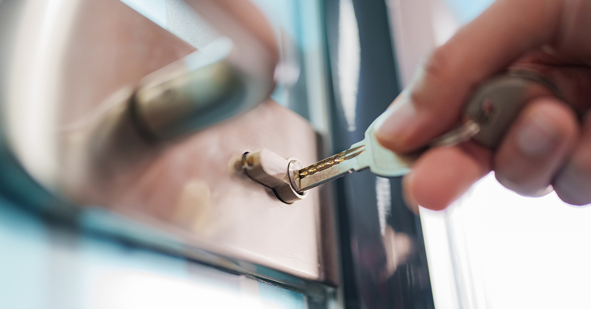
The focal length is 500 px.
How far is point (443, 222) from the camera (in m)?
0.230
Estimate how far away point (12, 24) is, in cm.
12.1
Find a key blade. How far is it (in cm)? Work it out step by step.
Location: (330, 168)
Edge pixels: (297, 185), (365, 150)
Apparent size = √((365 - 297)² + (185 - 150)²) = 76 px
Actual size ≈ 2.4 cm
Distance = focal length × actual size / apparent size = 500 × 2.4 / 76 = 15.8 cm
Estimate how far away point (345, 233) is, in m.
0.210
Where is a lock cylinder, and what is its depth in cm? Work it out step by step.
Location: (274, 173)
Edge pixels: (245, 153), (305, 196)
Apparent size = √((305 - 245)² + (196 - 153)²) = 74 px
Actual size ≈ 2.4 cm
Distance = focal length × actual size / apparent size = 500 × 2.4 / 74 = 16.2 cm
